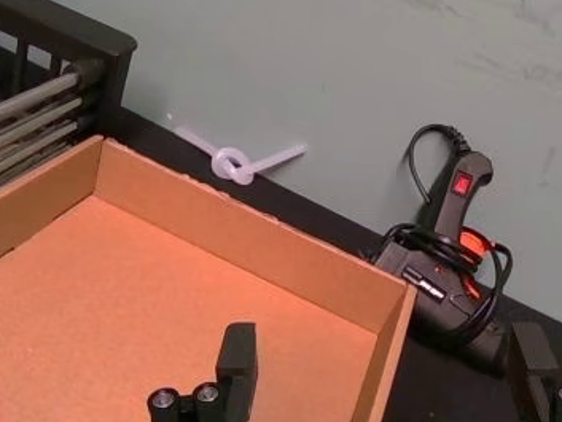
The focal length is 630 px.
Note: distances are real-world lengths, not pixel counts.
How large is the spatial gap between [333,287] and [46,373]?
148 millimetres

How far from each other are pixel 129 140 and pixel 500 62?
25.9 cm

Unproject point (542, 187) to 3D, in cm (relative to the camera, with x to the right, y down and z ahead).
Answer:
(16.4, -1.4, 37.8)

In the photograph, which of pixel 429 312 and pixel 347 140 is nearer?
pixel 429 312

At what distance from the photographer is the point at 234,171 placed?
0.44 metres

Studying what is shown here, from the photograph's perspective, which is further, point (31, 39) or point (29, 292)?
point (31, 39)

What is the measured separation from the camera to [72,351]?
298 mm

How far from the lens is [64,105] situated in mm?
343

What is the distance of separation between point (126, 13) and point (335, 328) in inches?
10.65

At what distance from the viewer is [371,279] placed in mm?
344

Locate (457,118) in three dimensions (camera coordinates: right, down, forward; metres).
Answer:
(0.111, -0.058, 0.382)

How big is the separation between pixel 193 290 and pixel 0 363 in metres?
0.10

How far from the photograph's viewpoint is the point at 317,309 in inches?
14.27

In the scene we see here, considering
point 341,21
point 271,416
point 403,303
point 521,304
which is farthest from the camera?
point 521,304

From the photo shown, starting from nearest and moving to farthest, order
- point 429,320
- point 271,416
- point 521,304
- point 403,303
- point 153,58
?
point 271,416 → point 403,303 → point 429,320 → point 521,304 → point 153,58

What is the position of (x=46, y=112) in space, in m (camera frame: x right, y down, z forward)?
(-0.118, -0.051, 0.333)

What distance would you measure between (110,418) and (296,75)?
0.785 feet

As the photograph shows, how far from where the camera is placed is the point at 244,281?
36.5 cm

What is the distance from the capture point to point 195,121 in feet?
1.54

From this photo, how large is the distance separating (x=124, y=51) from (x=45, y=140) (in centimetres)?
6.6

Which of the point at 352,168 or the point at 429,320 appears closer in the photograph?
the point at 429,320

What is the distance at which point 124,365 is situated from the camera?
0.30 m

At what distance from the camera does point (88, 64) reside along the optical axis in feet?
1.14
